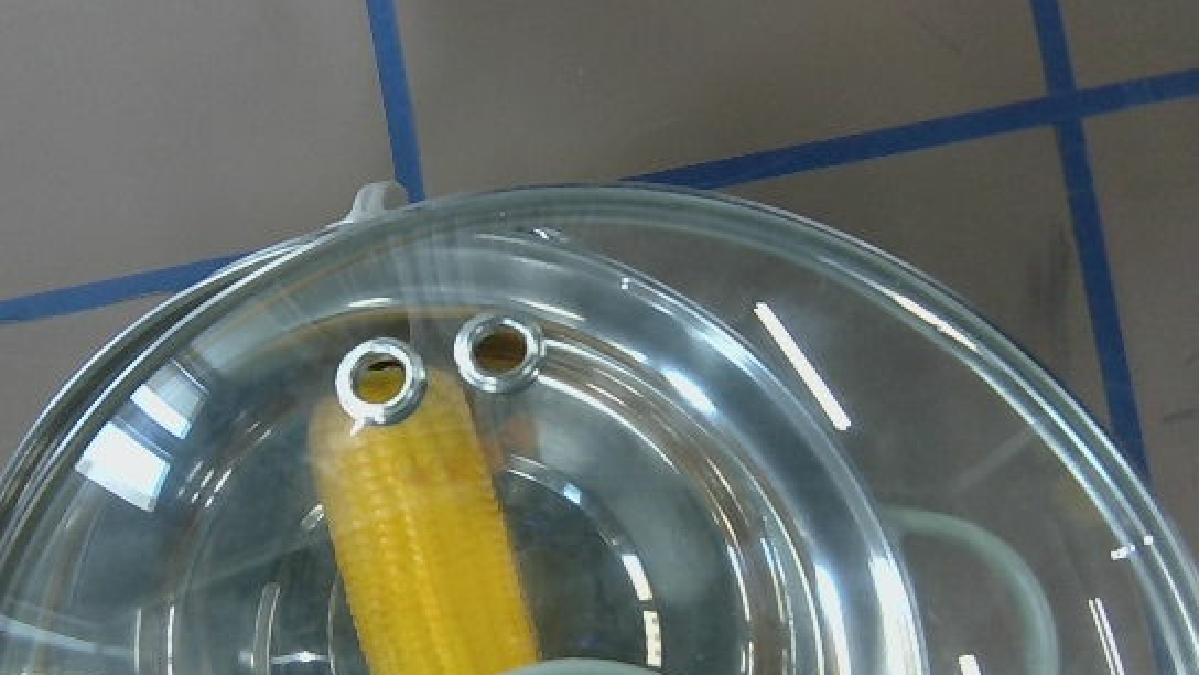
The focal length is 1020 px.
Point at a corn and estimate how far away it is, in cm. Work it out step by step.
Position in the image: (422, 548)
Endpoints: (343, 577), (506, 531)
Apparent size = sqrt((506 - 343)**2 + (577 - 531)**2) = 169 px
Actual size ~ 4.5 cm
Depth = focal length * actual size / apparent size = 1020 * 4.5 / 169 = 27.2 cm
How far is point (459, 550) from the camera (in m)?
0.258
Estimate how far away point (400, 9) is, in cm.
38.5
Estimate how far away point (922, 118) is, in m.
0.375
